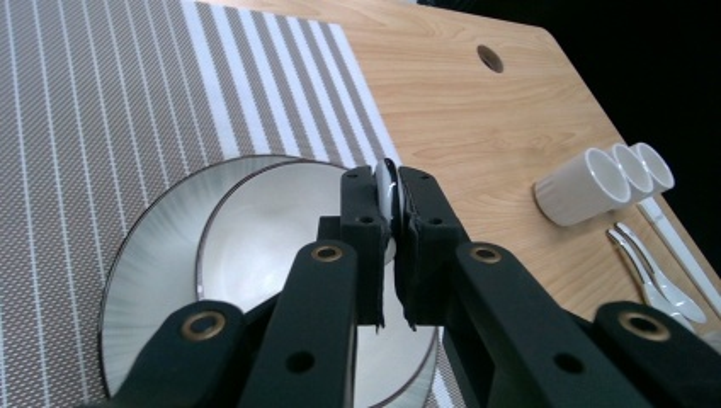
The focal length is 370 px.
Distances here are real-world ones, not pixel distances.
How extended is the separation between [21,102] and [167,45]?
0.097 meters

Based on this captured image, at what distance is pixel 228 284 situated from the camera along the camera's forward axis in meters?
0.204

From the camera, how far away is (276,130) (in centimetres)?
27.5

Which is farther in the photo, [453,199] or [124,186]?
[453,199]

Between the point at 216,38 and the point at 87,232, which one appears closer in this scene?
the point at 87,232

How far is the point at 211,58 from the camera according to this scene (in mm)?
276

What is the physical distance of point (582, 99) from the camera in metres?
0.602

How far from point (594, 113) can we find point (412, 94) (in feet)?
1.320

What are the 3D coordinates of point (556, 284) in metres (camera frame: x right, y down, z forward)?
(0.192, 0.079, 0.354)

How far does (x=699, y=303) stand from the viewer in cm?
48.0

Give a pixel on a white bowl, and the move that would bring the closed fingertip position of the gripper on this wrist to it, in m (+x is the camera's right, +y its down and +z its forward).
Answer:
[272, 247], offset (-0.063, 0.021, 0.113)

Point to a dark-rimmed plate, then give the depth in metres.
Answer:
(148, 281), 0.179 metres

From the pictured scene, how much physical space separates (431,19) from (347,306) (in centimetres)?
49.0

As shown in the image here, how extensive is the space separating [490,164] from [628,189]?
0.136 metres

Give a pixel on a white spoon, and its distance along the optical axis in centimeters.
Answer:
[386, 187], 9.9 centimeters

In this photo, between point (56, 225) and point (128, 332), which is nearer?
point (128, 332)

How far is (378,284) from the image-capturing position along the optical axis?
8.7 cm

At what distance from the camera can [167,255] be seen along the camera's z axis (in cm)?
19.0

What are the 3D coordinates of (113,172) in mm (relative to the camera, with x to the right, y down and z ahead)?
(-139, -17, 207)

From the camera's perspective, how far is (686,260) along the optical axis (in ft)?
1.664
